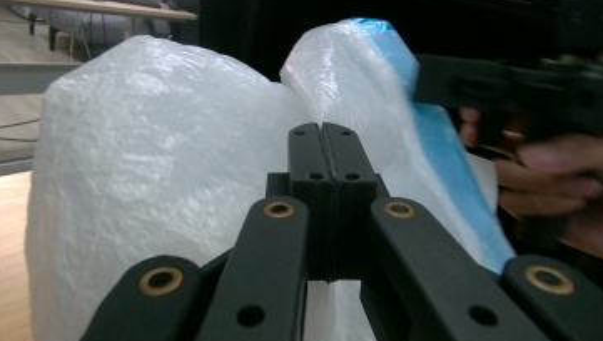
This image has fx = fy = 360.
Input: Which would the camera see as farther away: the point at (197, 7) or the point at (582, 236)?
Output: The point at (197, 7).
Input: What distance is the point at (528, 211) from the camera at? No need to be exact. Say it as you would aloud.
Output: Twenty-three centimetres.
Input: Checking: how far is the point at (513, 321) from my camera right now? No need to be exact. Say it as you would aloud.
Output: Five centimetres.
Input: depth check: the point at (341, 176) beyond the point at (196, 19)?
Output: No.
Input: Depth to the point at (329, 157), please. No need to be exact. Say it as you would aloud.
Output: Ten centimetres.
